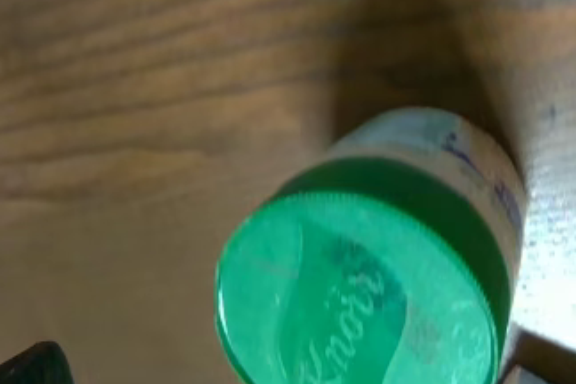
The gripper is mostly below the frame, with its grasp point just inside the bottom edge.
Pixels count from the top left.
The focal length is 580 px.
<question>Estimate the camera's range to the green-lidded jar. In centimetres, please.</question>
<answer>11.8 centimetres.</answer>
<question>For the green-lidded jar, what's the left/right correction for the gripper (centimetres)?</question>
<answer>Right by 0.4 centimetres.</answer>
